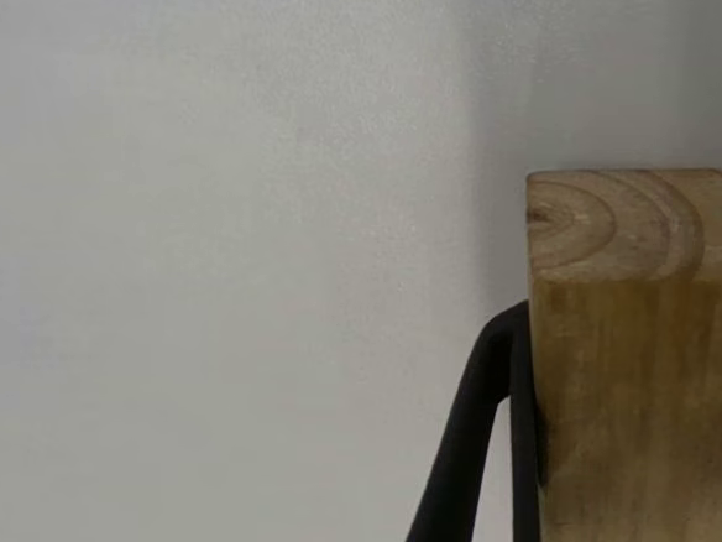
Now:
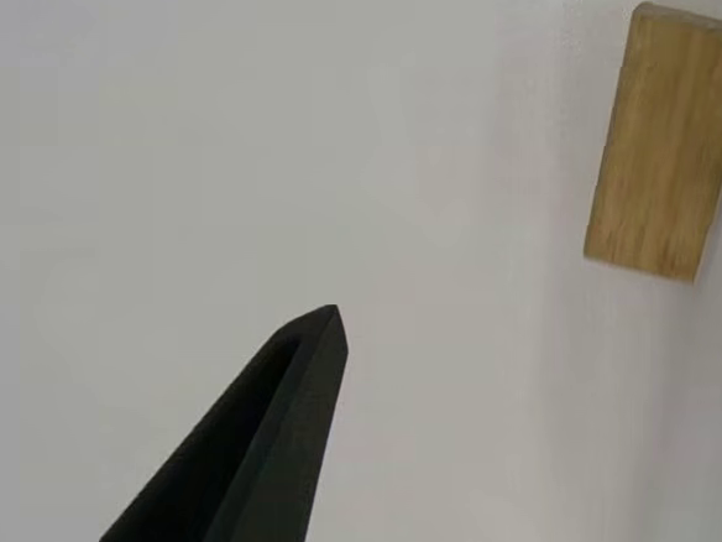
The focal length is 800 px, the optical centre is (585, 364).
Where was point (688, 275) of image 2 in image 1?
out of view
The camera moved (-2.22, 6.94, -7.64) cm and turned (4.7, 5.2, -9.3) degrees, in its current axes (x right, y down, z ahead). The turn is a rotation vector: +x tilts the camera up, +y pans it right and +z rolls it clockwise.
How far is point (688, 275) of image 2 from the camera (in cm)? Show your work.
Match in image 1: out of view, so can't triangulate
Depth ≈ 19.6 cm
